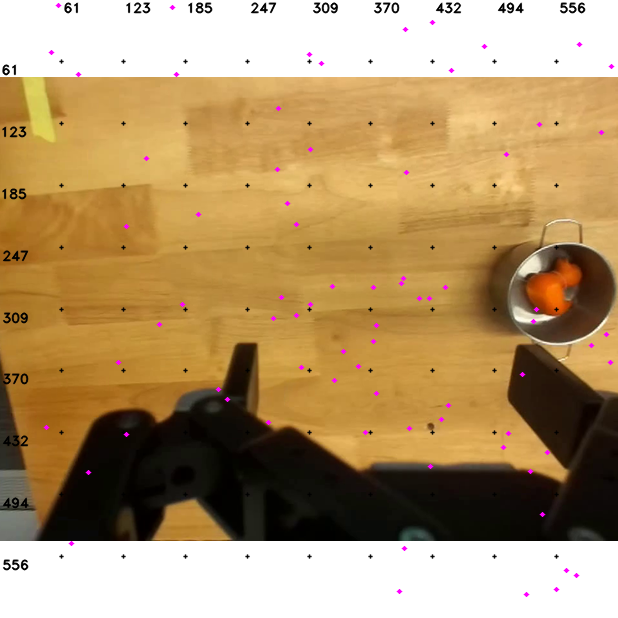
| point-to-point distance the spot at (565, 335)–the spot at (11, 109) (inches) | 24.5 |
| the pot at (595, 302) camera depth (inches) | 17.9 |
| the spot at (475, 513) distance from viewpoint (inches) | 3.3 |
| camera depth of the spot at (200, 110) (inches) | 19.3 |
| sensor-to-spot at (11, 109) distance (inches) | 19.8 |
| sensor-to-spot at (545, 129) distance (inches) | 18.4 |
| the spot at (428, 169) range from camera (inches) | 19.1 |
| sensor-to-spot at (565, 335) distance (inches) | 18.4 |
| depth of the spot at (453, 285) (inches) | 20.1 |
